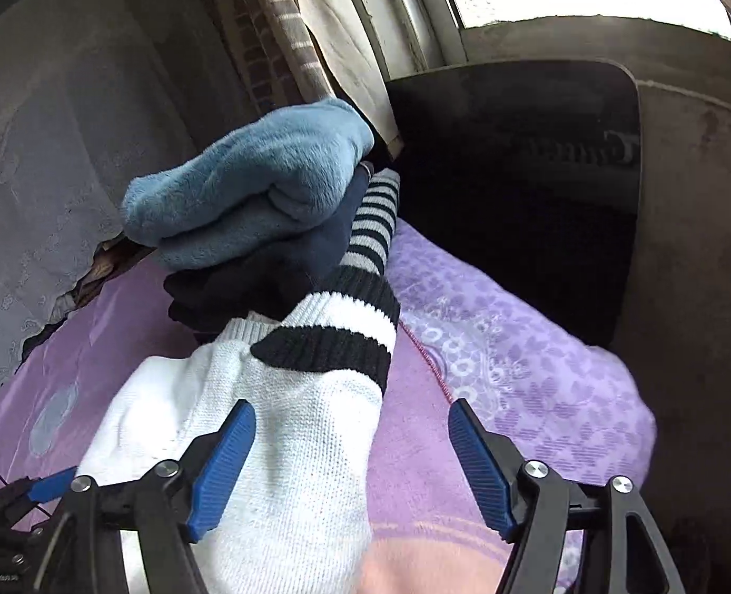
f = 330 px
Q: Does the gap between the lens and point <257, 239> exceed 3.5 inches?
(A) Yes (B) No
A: (A) Yes
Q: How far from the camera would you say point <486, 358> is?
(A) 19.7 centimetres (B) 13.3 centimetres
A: (A) 19.7 centimetres
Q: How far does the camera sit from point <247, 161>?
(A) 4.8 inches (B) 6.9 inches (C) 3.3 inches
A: (B) 6.9 inches
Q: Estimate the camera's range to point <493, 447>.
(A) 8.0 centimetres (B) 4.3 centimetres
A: (A) 8.0 centimetres
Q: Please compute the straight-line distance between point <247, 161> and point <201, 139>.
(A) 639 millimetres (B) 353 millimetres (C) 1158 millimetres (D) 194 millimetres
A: (A) 639 millimetres
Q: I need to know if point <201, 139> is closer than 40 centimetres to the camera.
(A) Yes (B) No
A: (B) No
